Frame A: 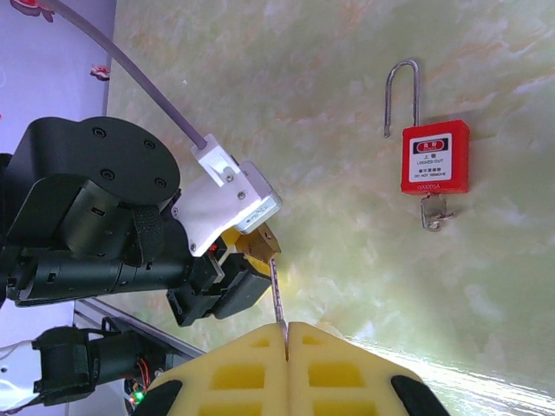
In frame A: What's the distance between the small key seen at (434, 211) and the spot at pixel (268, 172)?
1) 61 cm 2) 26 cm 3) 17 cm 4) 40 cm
3)
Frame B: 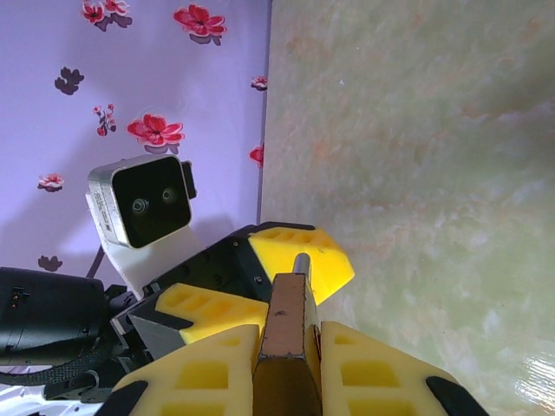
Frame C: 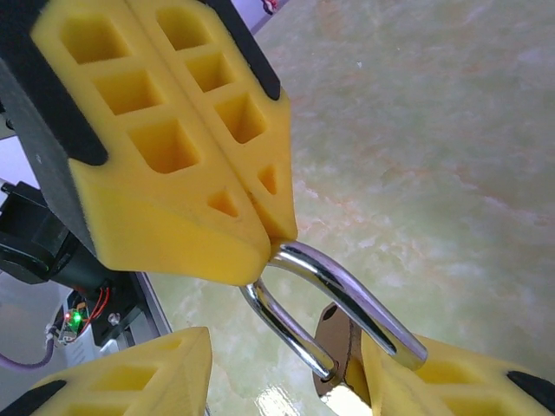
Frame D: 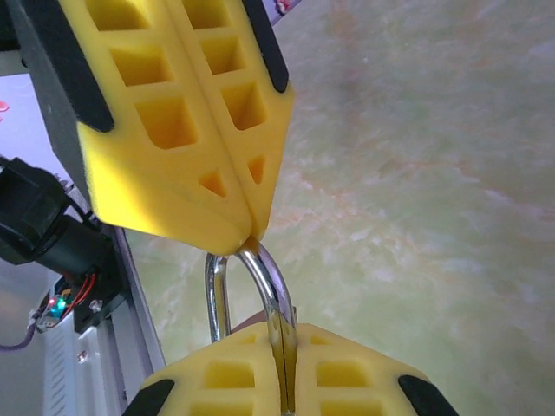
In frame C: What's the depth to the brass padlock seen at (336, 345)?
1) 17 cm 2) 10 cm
2)
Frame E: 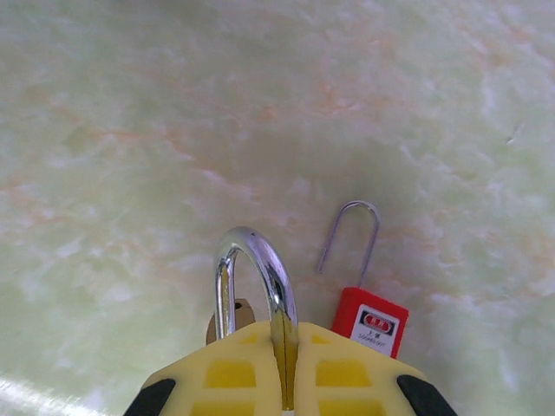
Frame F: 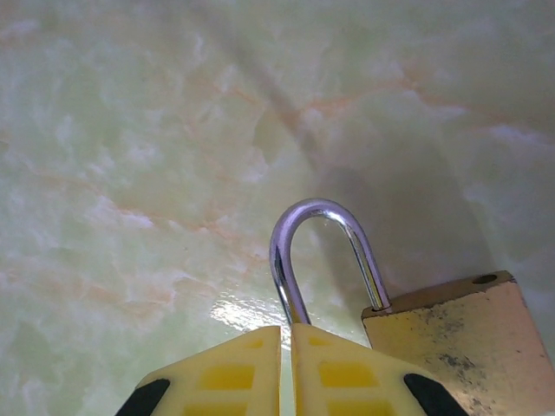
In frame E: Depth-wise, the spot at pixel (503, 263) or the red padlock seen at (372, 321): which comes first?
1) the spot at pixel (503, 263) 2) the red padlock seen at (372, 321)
2)
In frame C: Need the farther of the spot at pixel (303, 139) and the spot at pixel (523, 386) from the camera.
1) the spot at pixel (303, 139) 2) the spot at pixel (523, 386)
1)
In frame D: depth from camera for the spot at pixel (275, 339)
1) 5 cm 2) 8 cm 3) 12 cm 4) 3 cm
2)
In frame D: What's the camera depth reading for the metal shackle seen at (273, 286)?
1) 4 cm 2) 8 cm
2)
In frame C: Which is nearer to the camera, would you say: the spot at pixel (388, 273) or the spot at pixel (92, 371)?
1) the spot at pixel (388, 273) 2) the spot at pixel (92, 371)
2)
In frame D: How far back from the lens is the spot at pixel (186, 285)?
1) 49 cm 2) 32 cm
2)
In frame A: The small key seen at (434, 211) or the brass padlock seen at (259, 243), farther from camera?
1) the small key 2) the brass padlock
2)
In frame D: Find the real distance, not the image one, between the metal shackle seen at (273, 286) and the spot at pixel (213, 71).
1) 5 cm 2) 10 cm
1)
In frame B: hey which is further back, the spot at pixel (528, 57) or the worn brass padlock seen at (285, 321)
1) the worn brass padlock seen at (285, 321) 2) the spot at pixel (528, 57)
2)
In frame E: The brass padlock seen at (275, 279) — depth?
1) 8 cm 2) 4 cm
1)
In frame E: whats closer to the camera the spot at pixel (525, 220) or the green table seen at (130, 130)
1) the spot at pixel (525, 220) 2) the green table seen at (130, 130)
2)
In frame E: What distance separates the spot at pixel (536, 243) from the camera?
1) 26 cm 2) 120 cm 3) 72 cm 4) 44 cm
1)
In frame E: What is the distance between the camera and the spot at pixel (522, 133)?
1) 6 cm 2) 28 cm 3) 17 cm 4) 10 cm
2)
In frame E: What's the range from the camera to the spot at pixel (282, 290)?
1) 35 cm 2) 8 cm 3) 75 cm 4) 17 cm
2)
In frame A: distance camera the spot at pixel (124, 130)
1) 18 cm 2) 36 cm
1)
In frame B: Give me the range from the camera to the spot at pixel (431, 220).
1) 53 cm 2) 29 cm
2)
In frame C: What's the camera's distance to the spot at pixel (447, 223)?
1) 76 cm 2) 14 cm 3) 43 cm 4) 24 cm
4)
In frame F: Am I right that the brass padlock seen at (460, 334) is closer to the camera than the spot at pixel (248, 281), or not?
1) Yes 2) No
1)
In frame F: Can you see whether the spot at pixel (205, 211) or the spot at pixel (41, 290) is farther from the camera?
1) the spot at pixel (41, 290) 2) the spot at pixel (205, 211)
1)
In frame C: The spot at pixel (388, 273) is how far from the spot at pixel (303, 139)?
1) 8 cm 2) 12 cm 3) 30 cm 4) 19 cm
4)
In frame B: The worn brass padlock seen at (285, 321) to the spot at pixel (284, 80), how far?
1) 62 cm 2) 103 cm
1)
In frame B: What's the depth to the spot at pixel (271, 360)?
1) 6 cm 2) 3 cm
1)
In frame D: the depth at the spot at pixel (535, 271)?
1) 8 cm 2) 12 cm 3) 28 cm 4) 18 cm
4)
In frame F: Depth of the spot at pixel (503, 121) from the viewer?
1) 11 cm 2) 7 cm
1)
